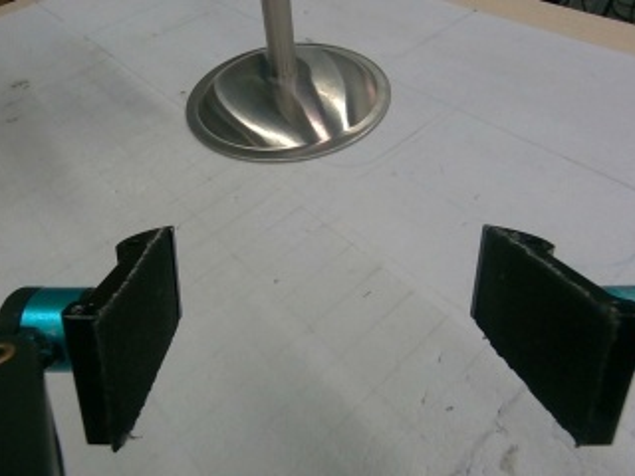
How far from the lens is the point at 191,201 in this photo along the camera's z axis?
0.830 ft

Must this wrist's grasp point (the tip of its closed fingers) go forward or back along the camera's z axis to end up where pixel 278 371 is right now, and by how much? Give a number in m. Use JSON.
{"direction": "forward", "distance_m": 0.073}

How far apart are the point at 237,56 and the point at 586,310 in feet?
1.125

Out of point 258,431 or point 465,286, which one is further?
point 465,286

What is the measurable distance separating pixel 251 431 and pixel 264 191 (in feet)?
0.444

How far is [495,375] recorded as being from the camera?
0.182 meters

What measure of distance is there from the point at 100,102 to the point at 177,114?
0.241 ft

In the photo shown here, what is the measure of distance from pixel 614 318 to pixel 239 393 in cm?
14.5

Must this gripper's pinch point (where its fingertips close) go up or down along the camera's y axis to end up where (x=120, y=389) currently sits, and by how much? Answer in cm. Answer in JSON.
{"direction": "down", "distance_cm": 1.9}

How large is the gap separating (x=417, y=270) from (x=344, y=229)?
4.5 centimetres

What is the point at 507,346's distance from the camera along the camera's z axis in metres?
0.096

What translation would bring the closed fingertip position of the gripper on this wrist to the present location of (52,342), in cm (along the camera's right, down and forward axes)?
(-4.3, 1.1, -4.5)

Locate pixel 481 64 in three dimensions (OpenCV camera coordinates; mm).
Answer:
(120, -129, 329)

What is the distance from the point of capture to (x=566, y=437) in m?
0.167

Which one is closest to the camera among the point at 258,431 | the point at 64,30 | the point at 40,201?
the point at 258,431

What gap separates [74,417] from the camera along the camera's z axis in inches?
6.88

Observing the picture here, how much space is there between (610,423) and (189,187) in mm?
234

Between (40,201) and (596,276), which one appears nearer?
(596,276)

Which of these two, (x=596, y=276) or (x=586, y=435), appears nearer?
(x=586, y=435)

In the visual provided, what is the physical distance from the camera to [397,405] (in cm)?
17.5

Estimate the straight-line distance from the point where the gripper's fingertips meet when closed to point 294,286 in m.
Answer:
0.102

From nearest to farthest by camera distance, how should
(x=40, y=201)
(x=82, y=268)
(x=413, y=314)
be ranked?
1. (x=413, y=314)
2. (x=82, y=268)
3. (x=40, y=201)

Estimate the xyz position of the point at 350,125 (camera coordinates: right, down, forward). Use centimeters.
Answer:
(2.1, -7.3, 28.4)

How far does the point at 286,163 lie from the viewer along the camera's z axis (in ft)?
0.885

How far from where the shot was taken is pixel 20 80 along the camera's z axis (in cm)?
35.8

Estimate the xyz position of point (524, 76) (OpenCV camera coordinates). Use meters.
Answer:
(0.145, -0.114, 0.316)

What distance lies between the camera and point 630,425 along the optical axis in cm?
16.9
